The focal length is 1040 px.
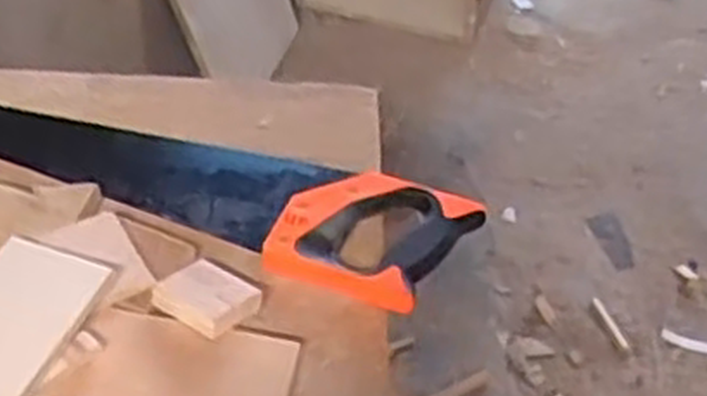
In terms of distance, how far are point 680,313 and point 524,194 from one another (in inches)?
13.92

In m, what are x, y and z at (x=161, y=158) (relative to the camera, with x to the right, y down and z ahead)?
(-0.157, -0.032, 0.858)

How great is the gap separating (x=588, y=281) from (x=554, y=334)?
0.147 metres

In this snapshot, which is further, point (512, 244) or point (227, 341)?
point (512, 244)

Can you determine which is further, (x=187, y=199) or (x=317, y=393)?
(x=187, y=199)

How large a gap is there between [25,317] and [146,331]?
0.268 ft

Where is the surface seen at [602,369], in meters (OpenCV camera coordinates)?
(0.407, 0.280, 1.685)

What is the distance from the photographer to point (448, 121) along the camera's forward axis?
2.028 meters

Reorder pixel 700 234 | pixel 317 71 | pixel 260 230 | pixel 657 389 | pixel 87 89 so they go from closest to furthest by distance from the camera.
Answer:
1. pixel 260 230
2. pixel 87 89
3. pixel 657 389
4. pixel 700 234
5. pixel 317 71

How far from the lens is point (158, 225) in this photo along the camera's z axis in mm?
798

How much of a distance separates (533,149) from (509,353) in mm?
459

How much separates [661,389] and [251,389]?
112.7 cm

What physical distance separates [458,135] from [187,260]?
1.283 metres

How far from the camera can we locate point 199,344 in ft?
2.361

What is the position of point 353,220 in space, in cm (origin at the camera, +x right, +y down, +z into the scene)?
(0.0, 1.7, 80.3)

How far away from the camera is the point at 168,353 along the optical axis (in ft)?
2.343

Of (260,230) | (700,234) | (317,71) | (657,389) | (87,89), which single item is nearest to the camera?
(260,230)

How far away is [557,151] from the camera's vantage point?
1.971 metres

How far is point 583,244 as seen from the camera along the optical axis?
1.863 metres

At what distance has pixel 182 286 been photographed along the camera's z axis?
2.439ft

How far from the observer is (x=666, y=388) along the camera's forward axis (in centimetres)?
166.7

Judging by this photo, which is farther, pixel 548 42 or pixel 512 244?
pixel 548 42

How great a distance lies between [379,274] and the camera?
30.29 inches
